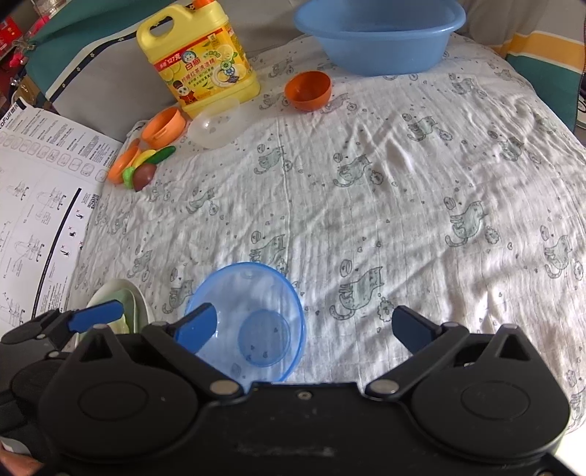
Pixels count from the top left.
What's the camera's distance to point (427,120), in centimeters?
Looks like 28.0 cm.
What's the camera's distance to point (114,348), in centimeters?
Looks like 6.3 cm.
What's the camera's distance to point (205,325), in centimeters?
Looks like 11.4 cm.
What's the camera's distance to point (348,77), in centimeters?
Looks like 35.9 cm.
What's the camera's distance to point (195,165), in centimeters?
Looks like 37.3 cm.
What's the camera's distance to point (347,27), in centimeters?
Looks like 40.7 cm.
